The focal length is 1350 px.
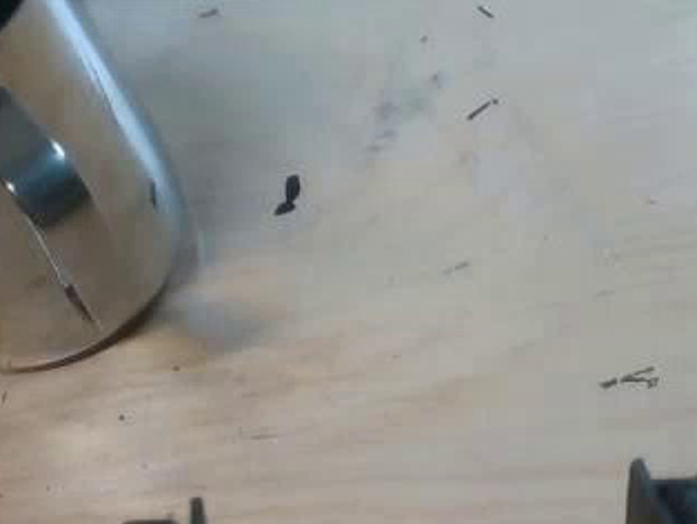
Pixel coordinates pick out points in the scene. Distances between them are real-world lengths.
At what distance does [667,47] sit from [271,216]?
11.3 cm

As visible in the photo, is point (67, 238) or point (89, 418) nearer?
point (67, 238)

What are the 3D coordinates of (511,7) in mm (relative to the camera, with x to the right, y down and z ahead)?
(45, -70, 379)

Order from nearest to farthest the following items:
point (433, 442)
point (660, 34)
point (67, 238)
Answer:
point (67, 238) → point (433, 442) → point (660, 34)

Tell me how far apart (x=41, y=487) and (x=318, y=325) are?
75 millimetres

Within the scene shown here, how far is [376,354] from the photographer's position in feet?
1.039

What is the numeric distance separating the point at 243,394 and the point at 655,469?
0.319 ft

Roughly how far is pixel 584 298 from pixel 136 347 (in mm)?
109

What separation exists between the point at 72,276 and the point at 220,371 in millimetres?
58

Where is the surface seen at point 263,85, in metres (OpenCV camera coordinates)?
(-0.024, -0.049, 0.381)

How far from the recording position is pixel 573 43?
366 millimetres

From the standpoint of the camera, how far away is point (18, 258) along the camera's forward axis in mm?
301

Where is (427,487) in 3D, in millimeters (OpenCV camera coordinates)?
(17, 49, 292)

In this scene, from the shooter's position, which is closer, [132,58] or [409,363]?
[409,363]

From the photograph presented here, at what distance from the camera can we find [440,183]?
1.133 ft

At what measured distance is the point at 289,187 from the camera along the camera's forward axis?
0.355 metres

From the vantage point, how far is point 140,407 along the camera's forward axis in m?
0.322

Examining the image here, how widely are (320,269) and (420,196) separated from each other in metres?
0.032

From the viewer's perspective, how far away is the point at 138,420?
320 mm

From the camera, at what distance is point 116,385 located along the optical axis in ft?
1.074

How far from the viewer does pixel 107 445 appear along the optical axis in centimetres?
31.7

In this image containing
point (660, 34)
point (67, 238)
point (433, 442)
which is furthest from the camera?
point (660, 34)

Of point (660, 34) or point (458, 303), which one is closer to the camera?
point (458, 303)
